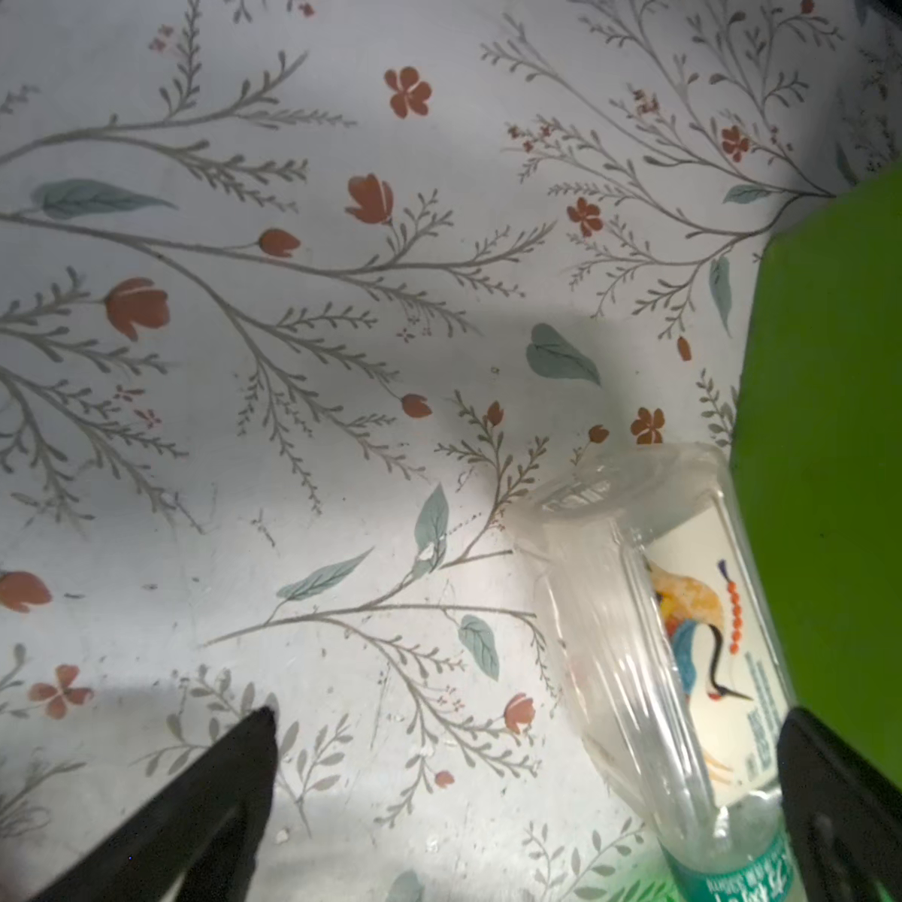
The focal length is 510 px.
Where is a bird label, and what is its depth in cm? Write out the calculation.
Position in the image: (727, 662)
Opposite edges: (683, 522), (764, 788)
Span in pixels = sqrt((764 - 683)^2 + (788 - 522)^2) = 278 px
Actual span: about 7.3 cm
Distance = focal length * actual span / span in pixels = 510 * 7.3 / 278 = 13.4 cm
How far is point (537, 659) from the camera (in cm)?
17.9
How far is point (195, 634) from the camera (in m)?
0.142
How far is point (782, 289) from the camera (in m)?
0.212
